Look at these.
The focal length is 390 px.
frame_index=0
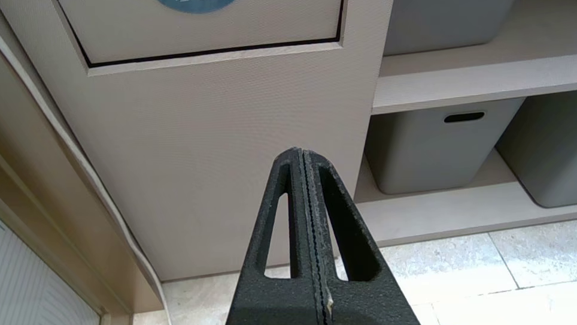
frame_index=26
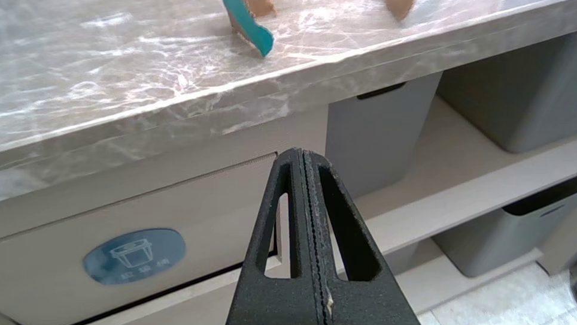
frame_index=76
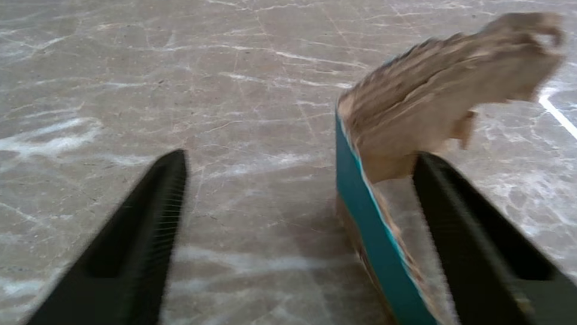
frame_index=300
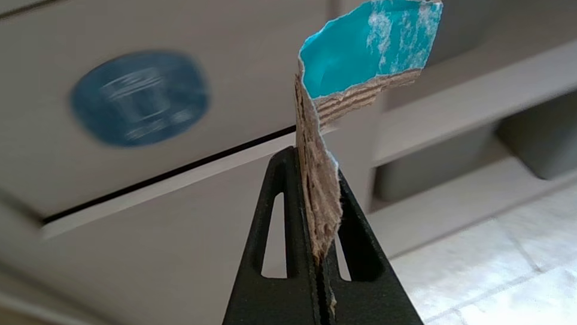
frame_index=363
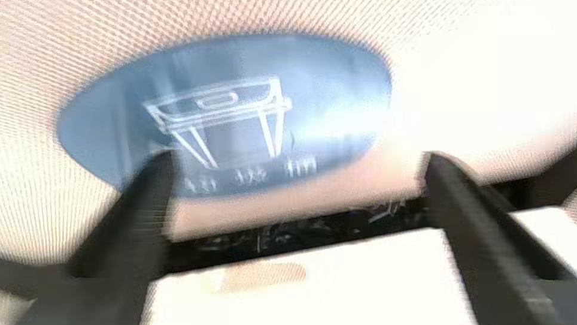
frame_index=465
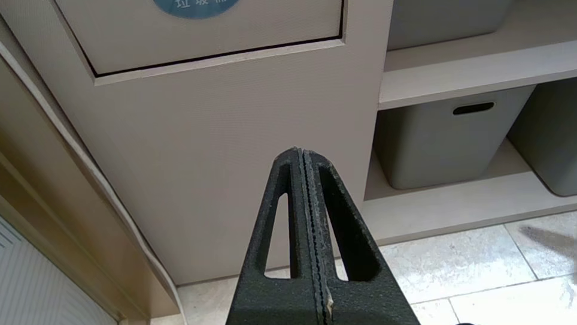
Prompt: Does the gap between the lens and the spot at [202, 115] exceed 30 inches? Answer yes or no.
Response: no

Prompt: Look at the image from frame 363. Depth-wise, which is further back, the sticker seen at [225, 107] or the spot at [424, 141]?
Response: the spot at [424, 141]

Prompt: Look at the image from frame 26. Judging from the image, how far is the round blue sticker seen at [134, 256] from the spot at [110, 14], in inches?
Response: 9.5 inches

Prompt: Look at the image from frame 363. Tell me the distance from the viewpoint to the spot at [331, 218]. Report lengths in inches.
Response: 8.6 inches

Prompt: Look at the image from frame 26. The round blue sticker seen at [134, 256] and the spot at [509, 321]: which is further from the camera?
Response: the spot at [509, 321]

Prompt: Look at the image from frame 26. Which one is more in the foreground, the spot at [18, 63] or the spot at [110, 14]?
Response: the spot at [18, 63]

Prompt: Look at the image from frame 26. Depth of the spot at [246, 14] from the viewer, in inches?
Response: 10.5 inches

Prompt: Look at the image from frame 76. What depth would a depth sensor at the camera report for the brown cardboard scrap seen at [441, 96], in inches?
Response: 4.3 inches

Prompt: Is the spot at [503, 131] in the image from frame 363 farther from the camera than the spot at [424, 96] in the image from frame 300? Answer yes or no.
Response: no

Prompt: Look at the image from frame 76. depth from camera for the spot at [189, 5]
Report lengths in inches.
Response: 8.3 inches

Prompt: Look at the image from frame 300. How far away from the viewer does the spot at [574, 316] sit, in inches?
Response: 30.8 inches

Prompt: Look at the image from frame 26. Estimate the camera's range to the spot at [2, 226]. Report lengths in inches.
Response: 11.7 inches

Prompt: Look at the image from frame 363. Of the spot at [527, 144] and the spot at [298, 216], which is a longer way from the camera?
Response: the spot at [298, 216]

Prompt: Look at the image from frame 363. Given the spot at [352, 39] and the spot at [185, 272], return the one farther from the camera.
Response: the spot at [185, 272]

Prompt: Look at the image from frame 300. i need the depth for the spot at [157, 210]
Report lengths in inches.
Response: 15.6 inches

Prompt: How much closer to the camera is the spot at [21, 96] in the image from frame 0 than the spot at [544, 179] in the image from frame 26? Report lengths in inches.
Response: 13.4 inches

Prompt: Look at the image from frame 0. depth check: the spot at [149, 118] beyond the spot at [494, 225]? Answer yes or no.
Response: no

